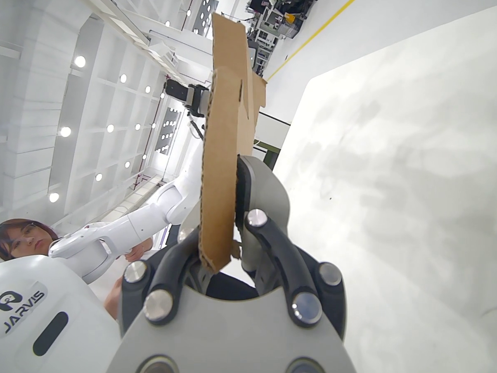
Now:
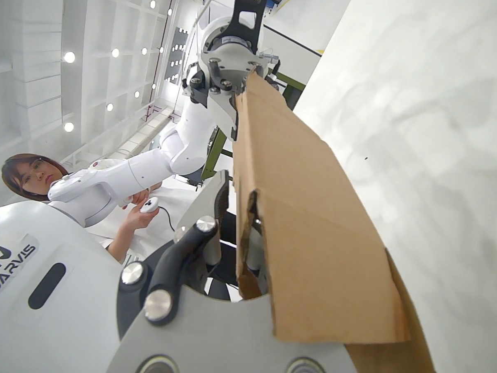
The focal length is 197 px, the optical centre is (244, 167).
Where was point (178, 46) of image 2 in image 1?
[169, 122]
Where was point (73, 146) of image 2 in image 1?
[55, 217]
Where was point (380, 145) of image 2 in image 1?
[338, 185]
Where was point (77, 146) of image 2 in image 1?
[59, 217]
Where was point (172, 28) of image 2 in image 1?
[164, 108]
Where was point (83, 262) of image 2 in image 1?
[84, 313]
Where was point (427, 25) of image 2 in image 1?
[354, 102]
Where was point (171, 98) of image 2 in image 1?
[161, 167]
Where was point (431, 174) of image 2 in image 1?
[373, 199]
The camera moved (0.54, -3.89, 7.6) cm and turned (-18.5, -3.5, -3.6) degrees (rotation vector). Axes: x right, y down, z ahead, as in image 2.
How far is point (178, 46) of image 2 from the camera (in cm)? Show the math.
Match in image 1: (169, 122)
Lens distortion: small
With the camera's turn undone = (169, 122) rotated by (18.5, 3.5, 3.6) degrees = (178, 44)
Disparity in y = 44 - 46 = -2 px, too small to triangulate
Depth by eye ≈ 604.6 cm
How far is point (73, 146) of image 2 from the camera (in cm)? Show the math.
Match in image 1: (55, 217)
Lens distortion: too large to triangulate
Depth by eye ≈ 458.7 cm
